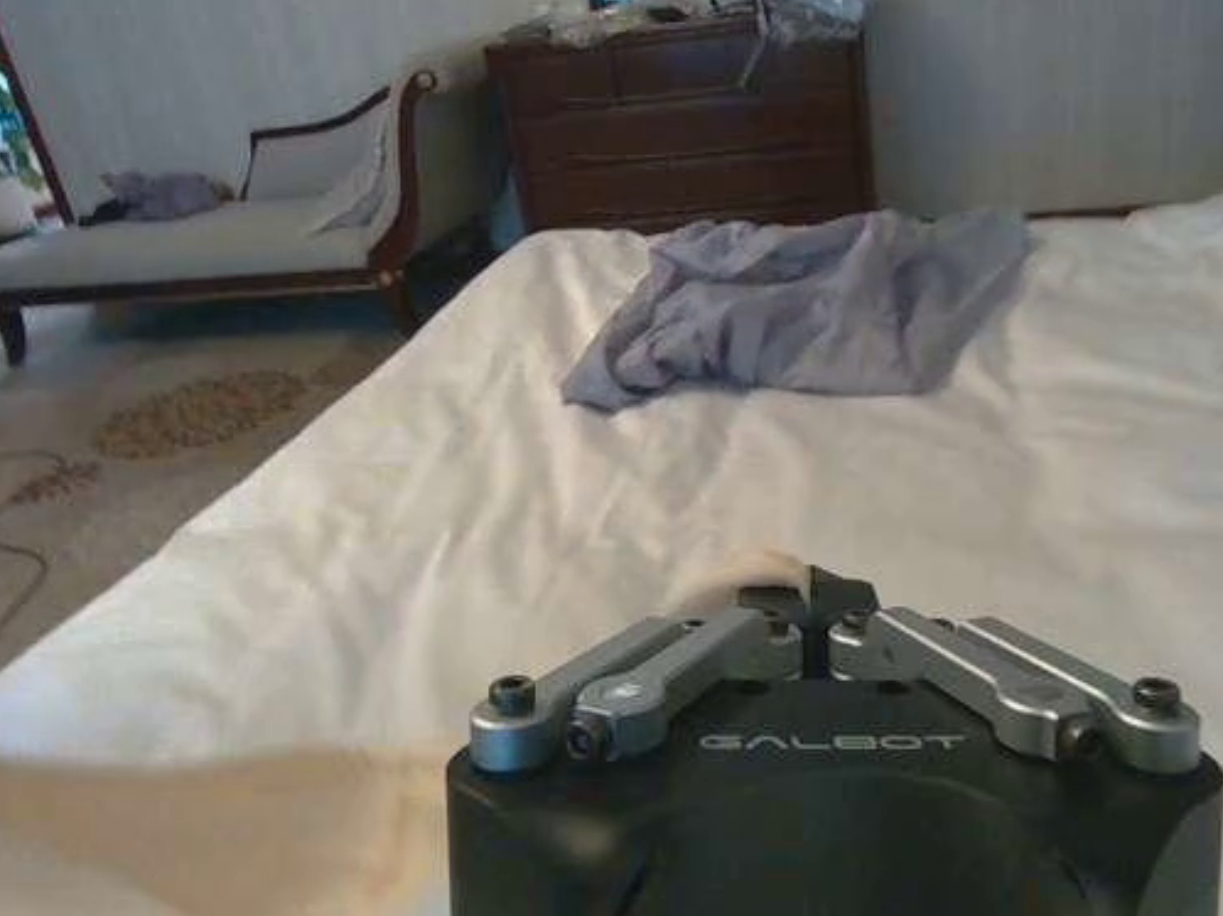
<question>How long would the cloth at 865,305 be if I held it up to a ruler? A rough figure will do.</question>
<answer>48 cm, roughly.</answer>
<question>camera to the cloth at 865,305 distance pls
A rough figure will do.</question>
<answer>Roughly 107 cm from the viewpoint.</answer>
